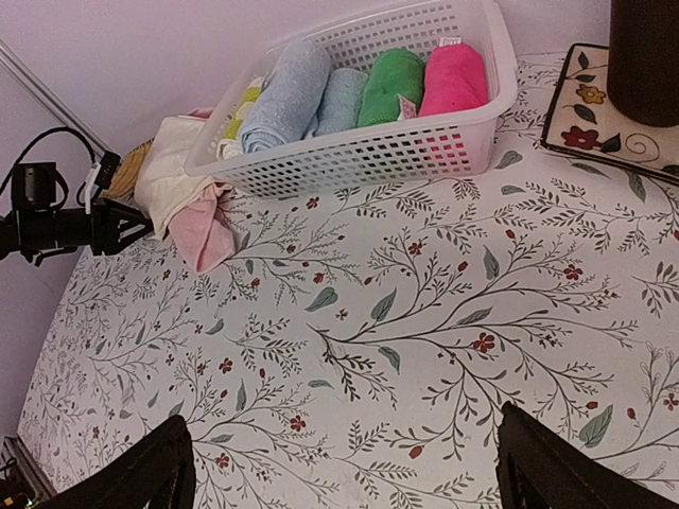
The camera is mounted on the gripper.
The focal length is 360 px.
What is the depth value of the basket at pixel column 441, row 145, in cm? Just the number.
28
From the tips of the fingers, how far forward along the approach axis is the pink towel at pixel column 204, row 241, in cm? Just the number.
34
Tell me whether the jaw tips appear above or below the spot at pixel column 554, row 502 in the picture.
above
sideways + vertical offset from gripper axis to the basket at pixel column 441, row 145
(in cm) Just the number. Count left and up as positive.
[-8, 5]
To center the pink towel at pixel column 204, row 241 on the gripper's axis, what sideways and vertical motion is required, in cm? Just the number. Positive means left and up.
[18, -9]
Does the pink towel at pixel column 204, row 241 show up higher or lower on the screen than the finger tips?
higher
